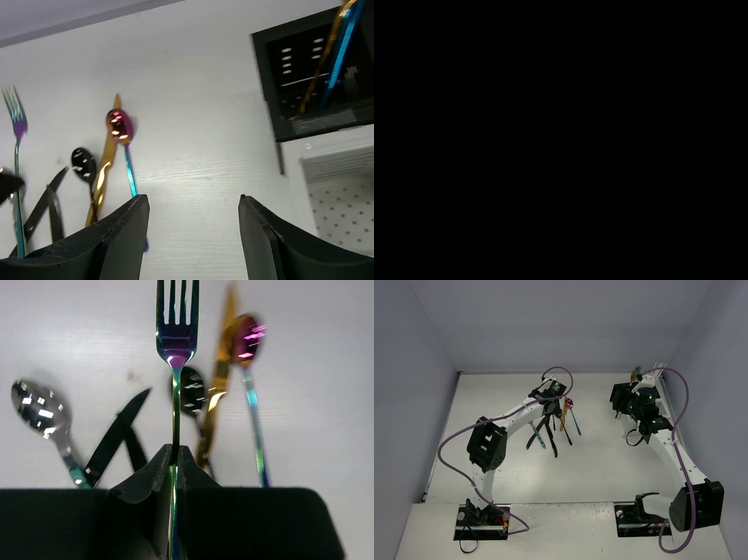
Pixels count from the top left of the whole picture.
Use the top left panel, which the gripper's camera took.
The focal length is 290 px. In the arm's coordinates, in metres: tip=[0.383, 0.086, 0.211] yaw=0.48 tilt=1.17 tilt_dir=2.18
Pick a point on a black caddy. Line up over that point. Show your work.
Black caddy: pixel (261, 83)
Spot straight below the gripper: (248, 227)
Offset right in the image ≈ 0.036 m
Offset up in the image ≈ 0.112 m
Image right, in the arm's axes = (cos(yaw), sin(yaw)) = (cos(0.48), sin(0.48)) = (0.887, 0.462)
Image up, in the arm's axes = (-sin(yaw), cos(yaw)) = (-0.462, 0.887)
Move = offset right × image right + offset up × image up = 0.036 × (0.887, 0.462) + 0.112 × (-0.462, 0.887) = (-0.020, 0.116) m
Goal = tip + move = (0.383, 0.086) + (-0.020, 0.116) = (0.363, 0.202) m
Length of the move = √((-0.020)² + 0.116²) = 0.118 m
Lined up before moving (within 0.02 m)? 0.118 ≥ 0.02, so no
